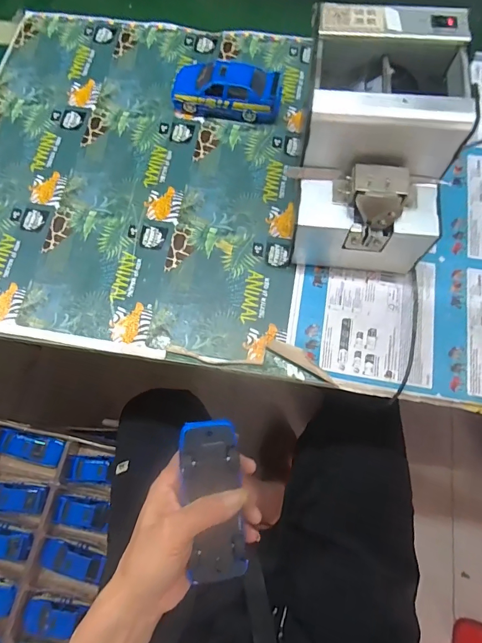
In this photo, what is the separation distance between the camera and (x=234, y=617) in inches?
16.26

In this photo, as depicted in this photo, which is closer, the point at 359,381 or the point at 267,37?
the point at 359,381

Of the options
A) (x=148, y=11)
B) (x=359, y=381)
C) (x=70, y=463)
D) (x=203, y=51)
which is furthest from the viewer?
(x=148, y=11)

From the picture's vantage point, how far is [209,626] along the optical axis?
1.348 ft

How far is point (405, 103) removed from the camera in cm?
29.2

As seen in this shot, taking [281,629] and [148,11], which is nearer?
[281,629]

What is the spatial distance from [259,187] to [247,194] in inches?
0.61

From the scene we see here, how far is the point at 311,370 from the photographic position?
14.58 inches

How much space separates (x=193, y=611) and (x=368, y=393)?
307 mm

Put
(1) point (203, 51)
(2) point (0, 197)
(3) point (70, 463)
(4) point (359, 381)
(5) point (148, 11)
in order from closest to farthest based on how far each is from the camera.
(4) point (359, 381) < (2) point (0, 197) < (1) point (203, 51) < (3) point (70, 463) < (5) point (148, 11)

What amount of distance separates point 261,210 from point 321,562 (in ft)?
1.357

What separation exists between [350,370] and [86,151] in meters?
0.401

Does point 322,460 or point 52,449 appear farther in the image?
point 52,449

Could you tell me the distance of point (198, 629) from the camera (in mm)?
409

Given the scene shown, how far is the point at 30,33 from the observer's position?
1.729 ft

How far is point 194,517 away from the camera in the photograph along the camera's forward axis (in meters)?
0.308

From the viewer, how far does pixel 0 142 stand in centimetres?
47.5

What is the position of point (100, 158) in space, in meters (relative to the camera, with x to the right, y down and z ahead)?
(-0.170, -0.196, 0.463)

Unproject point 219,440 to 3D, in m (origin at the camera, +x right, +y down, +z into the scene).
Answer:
(-0.019, 0.104, 0.334)

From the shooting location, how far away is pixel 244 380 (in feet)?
3.803

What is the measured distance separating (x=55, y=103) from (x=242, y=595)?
0.635 metres

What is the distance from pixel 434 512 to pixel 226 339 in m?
0.945

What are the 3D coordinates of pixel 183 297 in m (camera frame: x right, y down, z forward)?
(-0.061, -0.025, 0.405)
